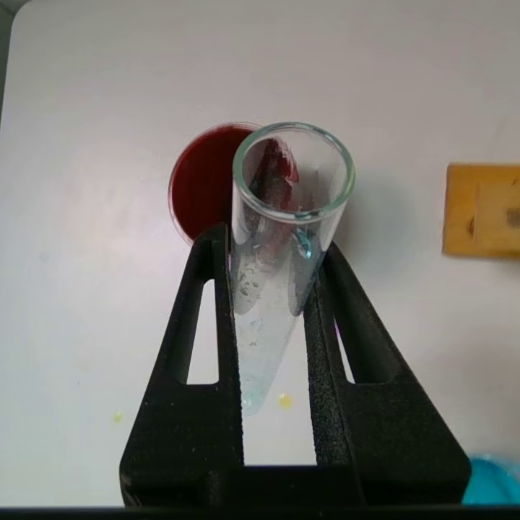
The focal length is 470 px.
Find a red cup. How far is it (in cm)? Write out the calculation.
Location: (202, 172)
Edge pixels: (188, 242), (222, 124)
Apparent span = √((222 - 188)² + (242 - 124)²) = 123 px
Real span ≈ 7.7 cm
Distance = focal length · real span / apparent span = 470 · 7.7 / 123 = 29.4 cm
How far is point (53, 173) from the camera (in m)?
0.426
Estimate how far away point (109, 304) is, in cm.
40.0
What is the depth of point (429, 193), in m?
0.340
